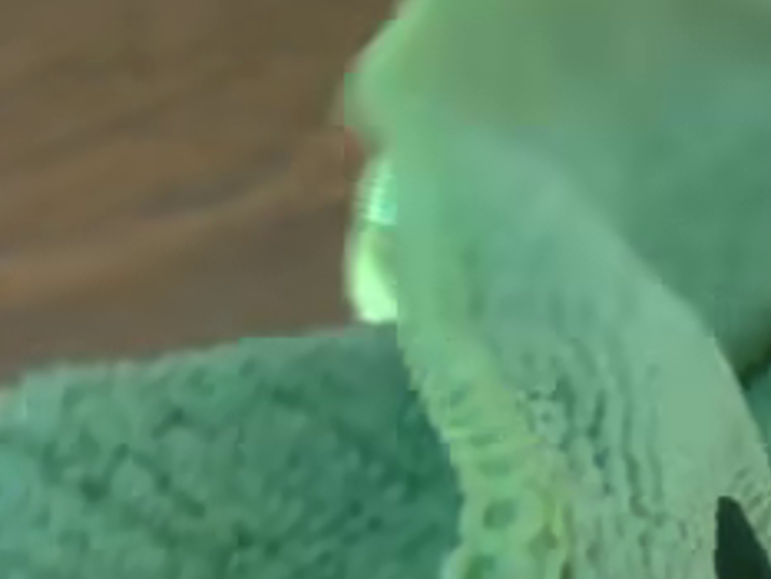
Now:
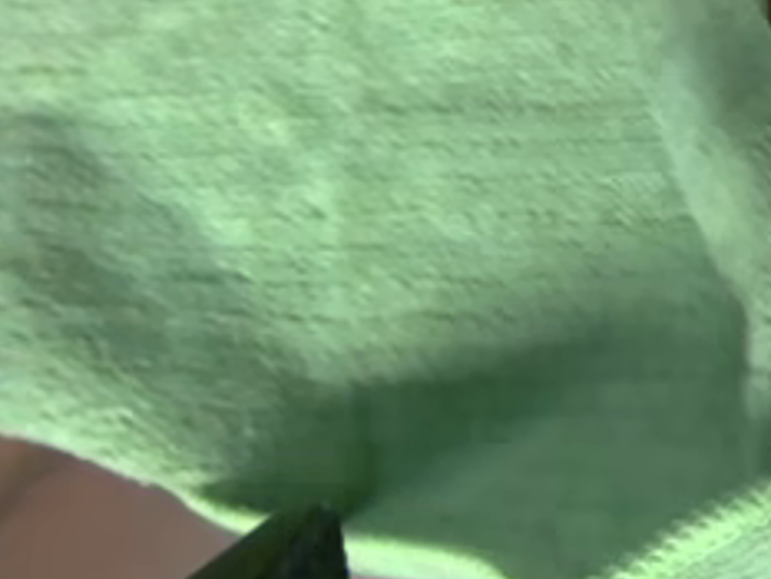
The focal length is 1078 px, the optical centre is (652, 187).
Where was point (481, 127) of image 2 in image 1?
out of view
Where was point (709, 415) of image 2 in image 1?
out of view
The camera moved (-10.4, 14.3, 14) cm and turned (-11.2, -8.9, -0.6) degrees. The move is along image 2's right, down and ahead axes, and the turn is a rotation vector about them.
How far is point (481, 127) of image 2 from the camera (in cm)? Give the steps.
Match in image 1: out of view, so can't triangulate
Depth by eye ≈ 23.0 cm
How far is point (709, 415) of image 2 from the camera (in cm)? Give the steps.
Match in image 1: out of view, so can't triangulate
Depth by eye ≈ 20.6 cm
